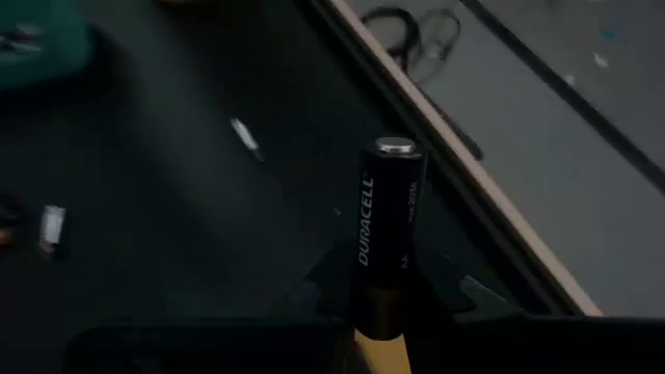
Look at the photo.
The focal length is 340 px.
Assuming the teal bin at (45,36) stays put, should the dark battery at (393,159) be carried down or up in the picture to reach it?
up
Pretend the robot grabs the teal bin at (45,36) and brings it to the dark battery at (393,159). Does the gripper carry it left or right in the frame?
right
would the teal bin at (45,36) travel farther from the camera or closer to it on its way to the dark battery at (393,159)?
closer
